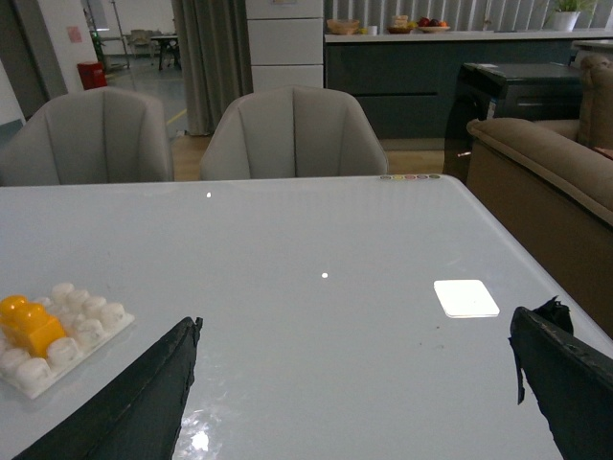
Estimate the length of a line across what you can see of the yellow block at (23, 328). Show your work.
Physical size ≈ 5.2 cm
Endpoints: (10, 342), (44, 307)
Apparent size = √((44 - 10)² + (342 - 307)²) = 49 px
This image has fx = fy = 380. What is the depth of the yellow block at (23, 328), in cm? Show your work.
Depth = focal length × physical size / apparent size = 380 × 5.2 / 49 = 40.3 cm
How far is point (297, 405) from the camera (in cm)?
37.7
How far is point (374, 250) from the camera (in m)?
0.62
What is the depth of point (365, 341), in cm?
45.1
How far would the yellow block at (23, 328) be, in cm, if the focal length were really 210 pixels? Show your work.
Depth = focal length × physical size / apparent size = 210 × 5.2 / 49 = 22.3 cm
